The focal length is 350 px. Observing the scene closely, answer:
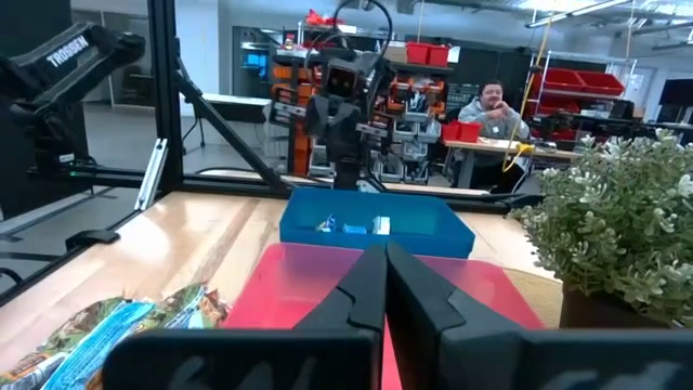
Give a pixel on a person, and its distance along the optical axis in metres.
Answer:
(492, 107), 2.391 metres

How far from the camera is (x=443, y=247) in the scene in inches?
17.46

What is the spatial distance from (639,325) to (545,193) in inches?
5.21

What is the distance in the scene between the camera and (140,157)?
296.2 centimetres

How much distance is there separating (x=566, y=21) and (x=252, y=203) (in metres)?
4.602

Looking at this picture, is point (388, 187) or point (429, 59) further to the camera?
point (429, 59)

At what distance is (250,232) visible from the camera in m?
0.555

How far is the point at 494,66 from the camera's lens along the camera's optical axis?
3.739 meters

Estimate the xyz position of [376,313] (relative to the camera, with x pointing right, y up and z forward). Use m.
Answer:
(0.005, -0.021, 0.063)

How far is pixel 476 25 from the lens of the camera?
394.2 cm

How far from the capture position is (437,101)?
214.1cm

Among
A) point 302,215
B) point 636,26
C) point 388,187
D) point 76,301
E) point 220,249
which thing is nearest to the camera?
point 76,301

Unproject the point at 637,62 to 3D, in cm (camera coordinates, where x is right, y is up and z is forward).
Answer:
(314.2, 145.9, 377.4)

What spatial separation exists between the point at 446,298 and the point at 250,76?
14.431 feet

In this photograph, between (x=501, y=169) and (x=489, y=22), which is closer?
(x=501, y=169)

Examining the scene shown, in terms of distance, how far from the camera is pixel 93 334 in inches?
11.29

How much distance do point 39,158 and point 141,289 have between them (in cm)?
48.6

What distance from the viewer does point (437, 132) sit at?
2131mm
